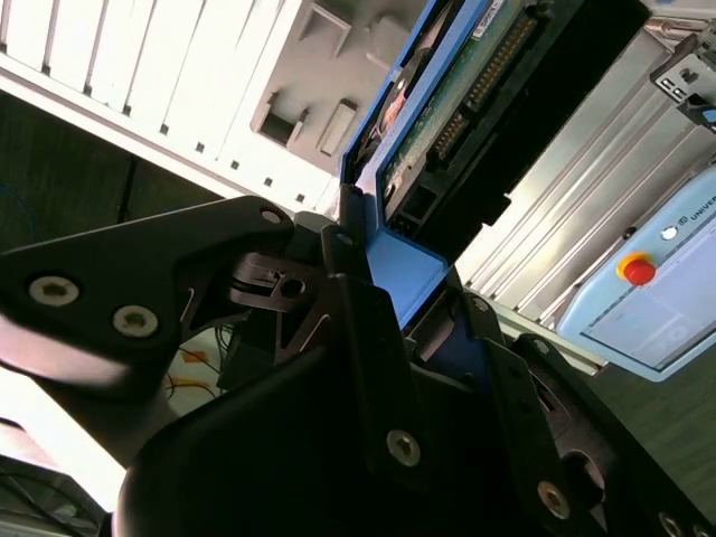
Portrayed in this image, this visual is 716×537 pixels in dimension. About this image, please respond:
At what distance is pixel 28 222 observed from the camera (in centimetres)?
145.3

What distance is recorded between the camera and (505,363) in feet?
0.33

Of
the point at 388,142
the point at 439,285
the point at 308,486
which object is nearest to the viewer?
the point at 308,486

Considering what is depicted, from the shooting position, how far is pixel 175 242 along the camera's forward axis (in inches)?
3.46

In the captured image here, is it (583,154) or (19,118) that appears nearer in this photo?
(583,154)

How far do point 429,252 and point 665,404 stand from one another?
228.3cm

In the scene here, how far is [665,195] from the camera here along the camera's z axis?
494 mm

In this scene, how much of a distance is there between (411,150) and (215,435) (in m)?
0.11

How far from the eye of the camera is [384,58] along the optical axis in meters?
0.42

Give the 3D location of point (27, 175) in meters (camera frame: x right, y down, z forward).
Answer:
(-1.030, -0.284, 1.367)

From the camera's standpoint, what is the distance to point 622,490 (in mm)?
91

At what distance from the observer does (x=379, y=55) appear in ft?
1.36

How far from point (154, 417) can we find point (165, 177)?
4.739 feet

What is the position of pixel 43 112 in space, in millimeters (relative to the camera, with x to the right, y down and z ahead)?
(-908, -444, 1266)

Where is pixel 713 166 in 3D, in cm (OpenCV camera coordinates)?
(35.8, -10.0, 44.0)

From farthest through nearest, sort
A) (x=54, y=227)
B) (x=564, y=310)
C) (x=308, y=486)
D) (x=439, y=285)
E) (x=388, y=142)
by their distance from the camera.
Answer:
(x=54, y=227) > (x=564, y=310) > (x=388, y=142) > (x=439, y=285) > (x=308, y=486)

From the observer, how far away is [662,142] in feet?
1.53

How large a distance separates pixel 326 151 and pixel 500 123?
0.36 meters

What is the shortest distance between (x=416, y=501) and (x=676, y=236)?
53.8 centimetres

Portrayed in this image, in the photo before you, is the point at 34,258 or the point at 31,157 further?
the point at 31,157

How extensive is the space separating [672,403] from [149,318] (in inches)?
93.38

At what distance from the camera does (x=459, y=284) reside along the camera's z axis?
138mm

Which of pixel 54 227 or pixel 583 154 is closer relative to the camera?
pixel 583 154
